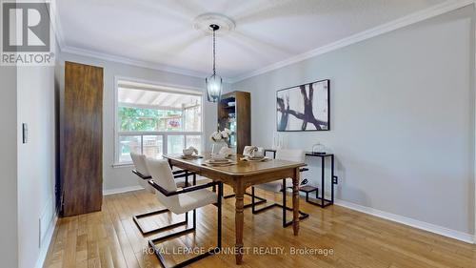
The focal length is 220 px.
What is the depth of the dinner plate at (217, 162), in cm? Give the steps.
Edges: (205, 162), (233, 162)
Actual size: about 30.4 cm
Size in the image = 233 - 205 = 28 px
Depth = focal length * actual size / size in the image = 220 * 30.4 / 28 = 238.9 cm
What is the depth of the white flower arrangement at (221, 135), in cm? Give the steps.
Edges: (210, 135), (230, 135)
Actual size: about 24.9 cm
Size in the image = 230 - 210 = 20 px
Depth = focal length * actual size / size in the image = 220 * 24.9 / 20 = 273.9 cm
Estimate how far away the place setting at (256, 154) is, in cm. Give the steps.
Edges: (240, 158), (268, 159)
Actual size: about 34.8 cm
Size in the image = sqrt((268 - 240)^2 + (159 - 158)^2) = 28 px
Depth = focal length * actual size / size in the image = 220 * 34.8 / 28 = 273.4 cm
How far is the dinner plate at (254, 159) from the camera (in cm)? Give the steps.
Edges: (242, 158), (269, 159)
Actual size: about 33.3 cm
Size in the image = sqrt((269 - 242)^2 + (159 - 158)^2) = 27 px
Depth = focal length * actual size / size in the image = 220 * 33.3 / 27 = 271.3 cm
